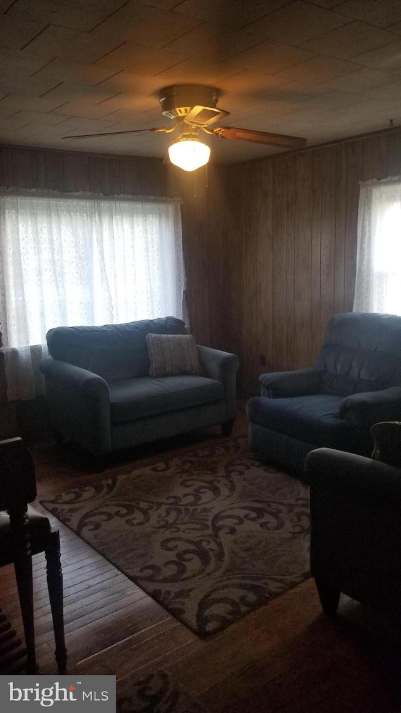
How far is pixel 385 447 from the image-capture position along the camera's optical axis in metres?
2.04

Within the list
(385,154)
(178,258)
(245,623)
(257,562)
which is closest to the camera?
(245,623)

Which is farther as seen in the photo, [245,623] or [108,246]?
[108,246]

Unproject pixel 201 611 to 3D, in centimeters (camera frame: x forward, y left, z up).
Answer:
(234, 0, -108)

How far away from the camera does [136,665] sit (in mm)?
2035

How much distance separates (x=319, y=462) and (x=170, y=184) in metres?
3.79

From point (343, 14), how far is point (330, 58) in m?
0.46

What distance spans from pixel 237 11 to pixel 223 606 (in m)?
2.38

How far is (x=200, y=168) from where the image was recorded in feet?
17.7

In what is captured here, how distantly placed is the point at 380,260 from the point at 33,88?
274 cm

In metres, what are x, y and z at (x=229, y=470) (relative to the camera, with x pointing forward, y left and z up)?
(3.83, -0.20, -0.79)

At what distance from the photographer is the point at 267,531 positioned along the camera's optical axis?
9.82 feet

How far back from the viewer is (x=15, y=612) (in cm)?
238

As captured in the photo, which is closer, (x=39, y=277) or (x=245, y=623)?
(x=245, y=623)

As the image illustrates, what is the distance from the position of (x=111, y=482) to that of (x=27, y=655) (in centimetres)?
172

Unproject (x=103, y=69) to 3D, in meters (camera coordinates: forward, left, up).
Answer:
(2.64, 0.47, 1.37)

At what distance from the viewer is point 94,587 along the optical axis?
2.55 metres

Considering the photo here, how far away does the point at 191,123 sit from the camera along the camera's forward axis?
320 cm

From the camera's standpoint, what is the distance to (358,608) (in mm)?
2348

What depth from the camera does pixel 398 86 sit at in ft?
9.95

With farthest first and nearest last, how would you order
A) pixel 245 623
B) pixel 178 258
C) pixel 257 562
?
pixel 178 258 > pixel 257 562 > pixel 245 623

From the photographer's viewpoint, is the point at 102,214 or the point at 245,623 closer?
the point at 245,623

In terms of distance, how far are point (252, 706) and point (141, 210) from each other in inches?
163
